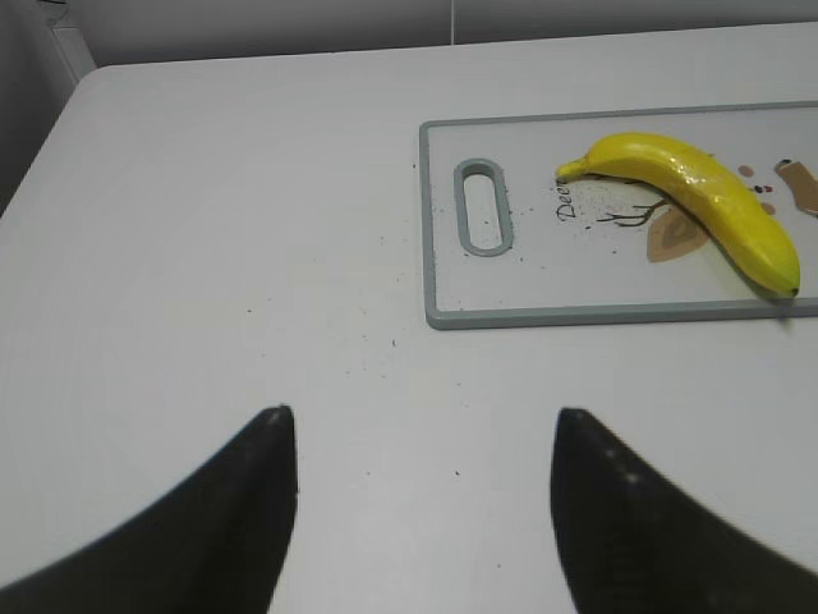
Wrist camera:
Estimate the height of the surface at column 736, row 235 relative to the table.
Its height is 2.8 cm.
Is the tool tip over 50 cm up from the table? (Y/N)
N.
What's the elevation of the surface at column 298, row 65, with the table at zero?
It's 0.0 cm up.
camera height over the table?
The camera is at 34.1 cm.
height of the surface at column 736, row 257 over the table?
Its height is 1.7 cm.
